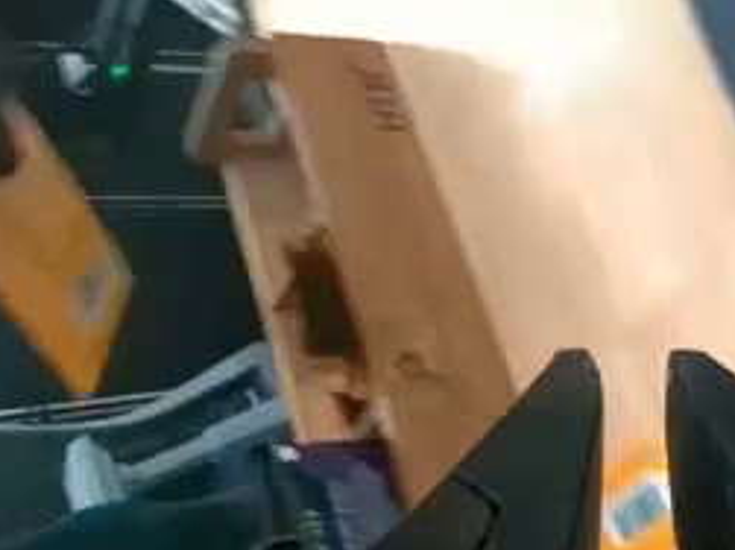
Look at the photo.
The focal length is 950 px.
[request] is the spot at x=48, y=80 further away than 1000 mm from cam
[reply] Nope.
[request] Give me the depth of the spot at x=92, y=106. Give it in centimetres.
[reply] Close to 78 cm.
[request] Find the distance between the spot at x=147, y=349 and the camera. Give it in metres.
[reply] It's roughly 2.29 m from the lens.
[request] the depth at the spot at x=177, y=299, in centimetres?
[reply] About 239 cm from the camera.
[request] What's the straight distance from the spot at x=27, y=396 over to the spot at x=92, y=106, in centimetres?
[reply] Around 137 cm.
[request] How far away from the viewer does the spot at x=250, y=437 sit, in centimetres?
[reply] It's roughly 142 cm from the lens.
